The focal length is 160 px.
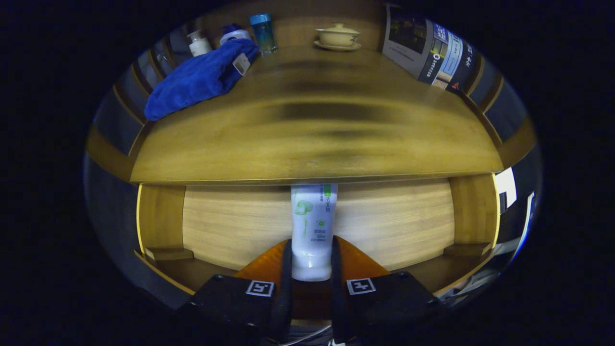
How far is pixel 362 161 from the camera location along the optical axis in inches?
4.49

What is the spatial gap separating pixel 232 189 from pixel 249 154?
13.5 centimetres

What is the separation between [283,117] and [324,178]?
0.252 feet

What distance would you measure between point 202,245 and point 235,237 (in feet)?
0.266

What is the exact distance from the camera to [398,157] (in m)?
0.113

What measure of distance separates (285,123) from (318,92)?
0.196 feet

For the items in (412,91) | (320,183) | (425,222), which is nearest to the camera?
(320,183)

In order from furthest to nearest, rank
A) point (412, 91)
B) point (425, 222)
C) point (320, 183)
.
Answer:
point (425, 222), point (412, 91), point (320, 183)

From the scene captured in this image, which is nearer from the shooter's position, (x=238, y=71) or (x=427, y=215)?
(x=238, y=71)

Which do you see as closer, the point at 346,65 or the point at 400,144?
the point at 400,144

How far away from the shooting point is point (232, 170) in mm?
120

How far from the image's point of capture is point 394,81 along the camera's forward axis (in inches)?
6.04

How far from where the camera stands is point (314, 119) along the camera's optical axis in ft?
0.430

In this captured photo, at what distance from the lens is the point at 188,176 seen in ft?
0.402

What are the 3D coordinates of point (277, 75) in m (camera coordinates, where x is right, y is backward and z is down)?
(-0.047, -0.168, -0.164)

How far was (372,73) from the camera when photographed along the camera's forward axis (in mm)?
161

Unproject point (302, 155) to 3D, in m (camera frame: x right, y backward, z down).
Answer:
(-0.007, -0.119, -0.021)

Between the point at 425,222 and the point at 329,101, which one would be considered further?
the point at 425,222

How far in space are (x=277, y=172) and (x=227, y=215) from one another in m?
0.165

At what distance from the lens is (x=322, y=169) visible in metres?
0.114

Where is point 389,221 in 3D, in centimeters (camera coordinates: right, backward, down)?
(12.1, -21.5, 7.5)

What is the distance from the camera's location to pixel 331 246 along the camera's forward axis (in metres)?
0.119
